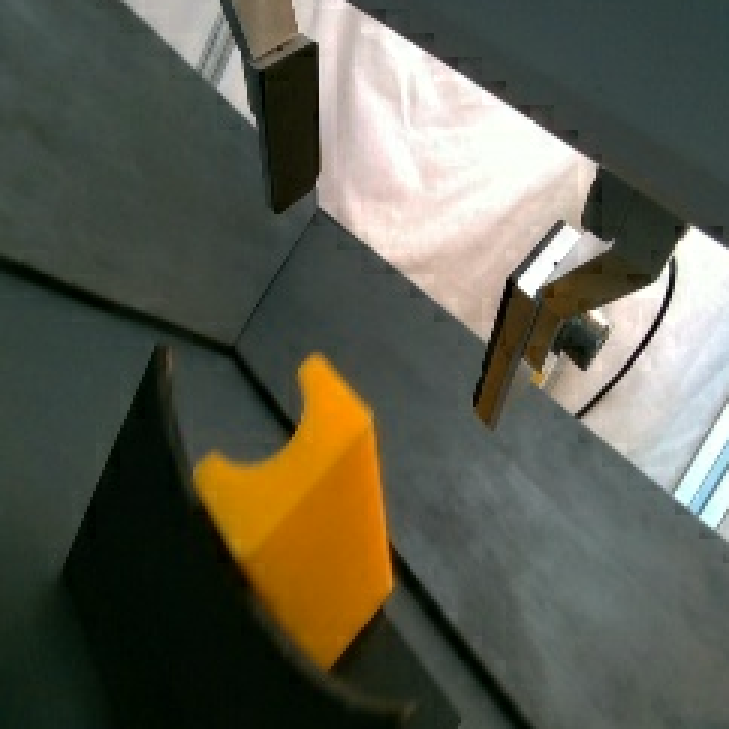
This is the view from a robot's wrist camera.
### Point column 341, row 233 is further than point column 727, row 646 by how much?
That's about 27.3 cm.

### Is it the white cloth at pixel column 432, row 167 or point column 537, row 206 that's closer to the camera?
Point column 537, row 206 is in front.

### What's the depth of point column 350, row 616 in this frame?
18.5 cm, roughly.

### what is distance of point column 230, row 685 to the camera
12.3 cm.

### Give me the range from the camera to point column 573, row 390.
It's about 53.1 cm away.

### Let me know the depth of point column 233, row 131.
50.1 cm, roughly.

